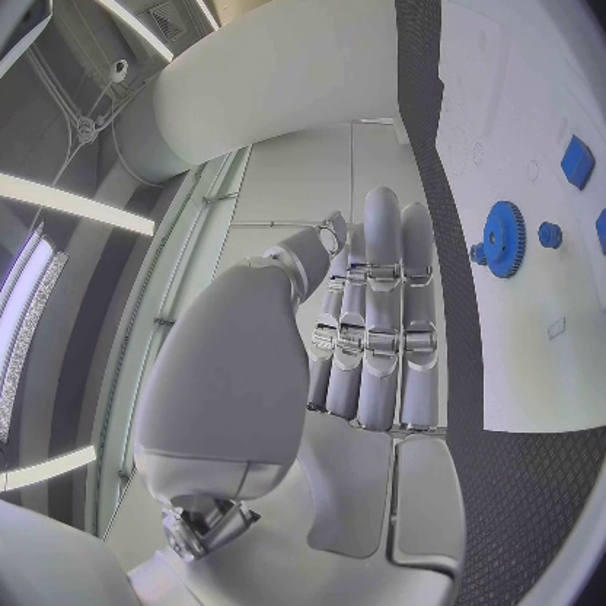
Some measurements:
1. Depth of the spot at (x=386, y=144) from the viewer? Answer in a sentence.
The spot at (x=386, y=144) lies at roughly 1160 millimetres from the camera.
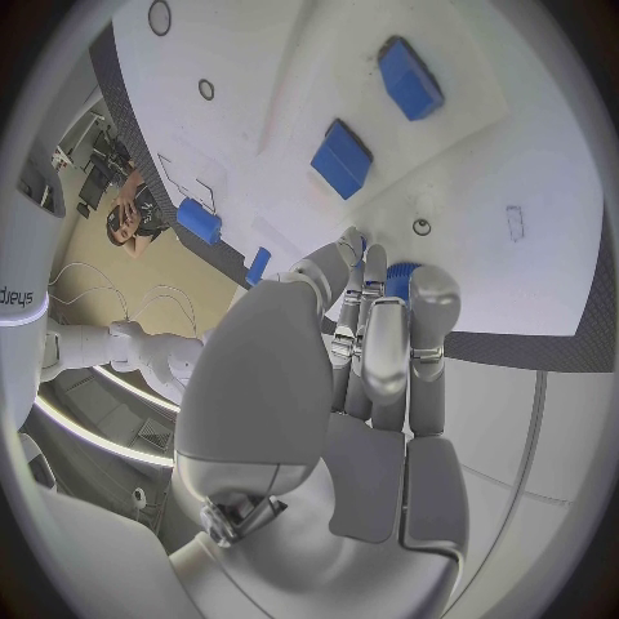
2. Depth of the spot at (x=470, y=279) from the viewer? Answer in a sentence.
The spot at (x=470, y=279) lies at roughly 94 millimetres from the camera.
